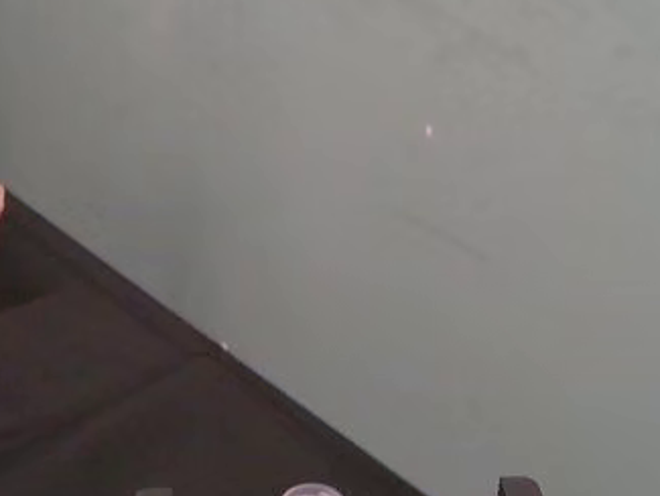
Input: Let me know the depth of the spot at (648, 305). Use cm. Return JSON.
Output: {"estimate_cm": 68.6}
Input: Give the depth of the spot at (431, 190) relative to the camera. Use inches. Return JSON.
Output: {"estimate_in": 30.0}
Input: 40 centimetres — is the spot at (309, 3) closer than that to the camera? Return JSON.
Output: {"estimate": false}
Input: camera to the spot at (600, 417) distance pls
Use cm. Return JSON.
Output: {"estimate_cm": 73.7}
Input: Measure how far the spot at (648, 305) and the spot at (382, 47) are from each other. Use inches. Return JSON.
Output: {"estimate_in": 12.9}
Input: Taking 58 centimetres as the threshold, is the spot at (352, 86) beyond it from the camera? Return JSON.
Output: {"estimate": true}
